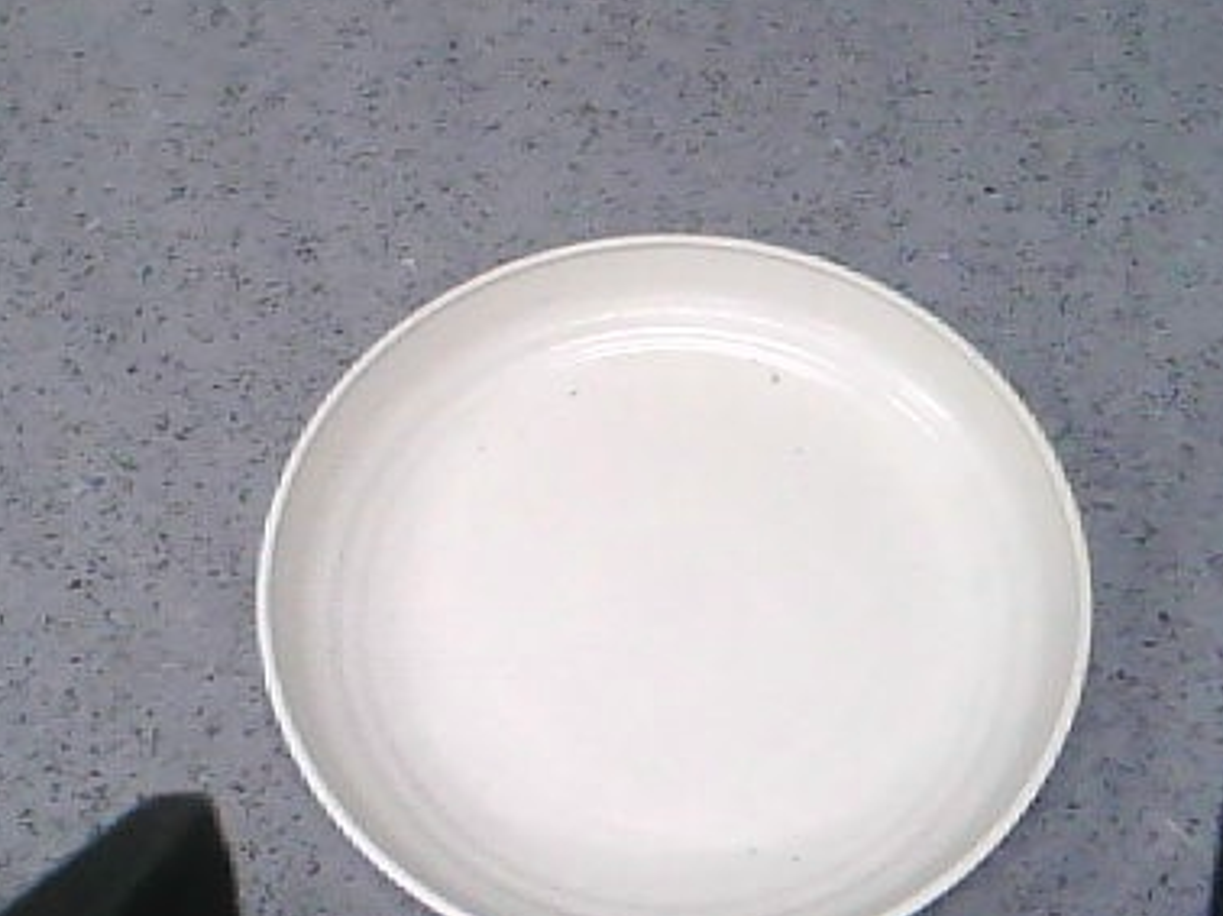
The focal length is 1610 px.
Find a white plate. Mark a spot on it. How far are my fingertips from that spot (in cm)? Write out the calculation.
Where the fingertips would meet: pixel (726, 885), depth ≈ 12.0 cm
White plate: pixel (677, 600), depth ≈ 39.7 cm
Forward = object depth - fingertip depth = 39.7 - 12.0 = 27.7 cm
Right of the fingertips ≈ -1.1 cm
Down from the fingertips ≈ -0.1 cm
Total distance = sqrt(forward^2 + right^2 + down^2) = sqrt(27.7^2 + (-1.1)^2 + (-0.1)^2) = 27.7 cm
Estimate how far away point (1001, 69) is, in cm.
51.3
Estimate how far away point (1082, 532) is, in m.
0.39
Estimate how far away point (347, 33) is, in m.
0.51
